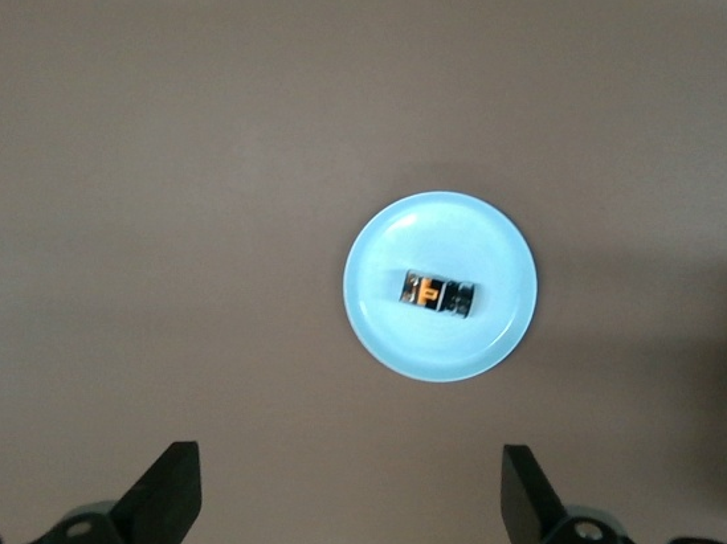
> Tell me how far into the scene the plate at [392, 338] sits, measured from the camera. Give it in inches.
Roughly 20.4in from the viewpoint.
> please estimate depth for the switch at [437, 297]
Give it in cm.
Approximately 47.5cm.
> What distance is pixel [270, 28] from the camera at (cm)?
About 51.5cm.
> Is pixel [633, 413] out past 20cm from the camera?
Yes.
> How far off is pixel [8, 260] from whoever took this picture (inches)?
The depth is 23.6in.
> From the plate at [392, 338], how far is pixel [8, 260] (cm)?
Close to 45.1cm.
